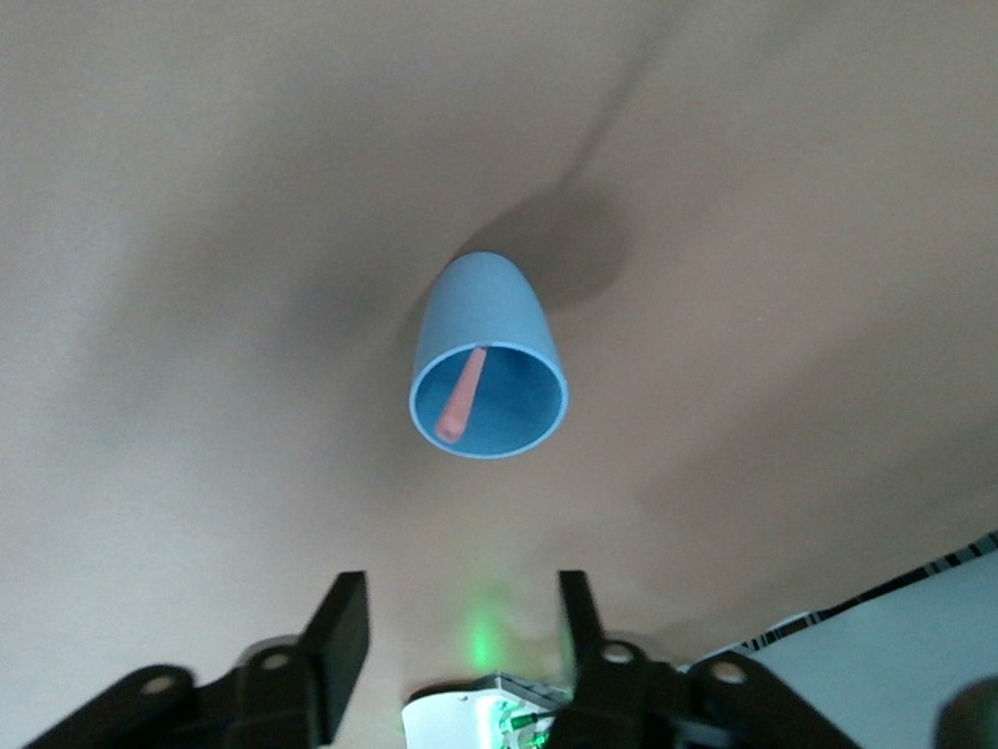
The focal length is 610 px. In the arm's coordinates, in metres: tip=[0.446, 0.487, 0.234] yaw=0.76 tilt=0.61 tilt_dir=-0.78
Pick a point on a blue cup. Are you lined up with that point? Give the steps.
Blue cup: at (484, 305)
Going straight down, the gripper lands at: (468, 207)
Gap right in the image ≈ 0.007 m
Gap up in the image ≈ -0.017 m
Image right, in the arm's axes = (cos(yaw), sin(yaw)) = (cos(0.76), sin(0.76)) = (0.725, 0.689)
Image up, in the arm's axes = (-sin(yaw), cos(yaw)) = (-0.689, 0.725)
Move = gap right × image right + gap up × image up = 0.007 × (0.725, 0.689) + (-0.017) × (-0.689, 0.725) = (0.017, -0.008) m
New position = tip + move = (0.446, 0.487) + (0.017, -0.008) = (0.463, 0.479) m
Length of the move = √(0.017² + (-0.008)²) = 0.019 m
Lined up (within 0.02 m)? 0.019 < 0.02, so yes
